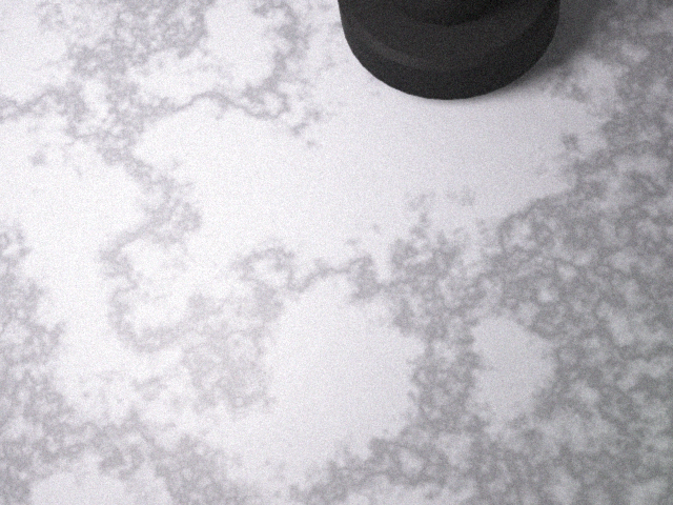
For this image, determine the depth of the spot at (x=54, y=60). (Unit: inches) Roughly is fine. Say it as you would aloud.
Thirty inches
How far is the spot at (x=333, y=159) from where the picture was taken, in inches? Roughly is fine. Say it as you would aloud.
Twenty-eight inches
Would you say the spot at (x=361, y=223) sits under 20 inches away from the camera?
No
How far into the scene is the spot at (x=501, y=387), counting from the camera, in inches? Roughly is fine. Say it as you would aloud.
Twenty-five inches
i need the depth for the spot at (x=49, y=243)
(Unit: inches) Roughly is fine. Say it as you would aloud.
Twenty-eight inches
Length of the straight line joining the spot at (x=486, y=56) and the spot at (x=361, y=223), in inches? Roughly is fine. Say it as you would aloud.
Four inches
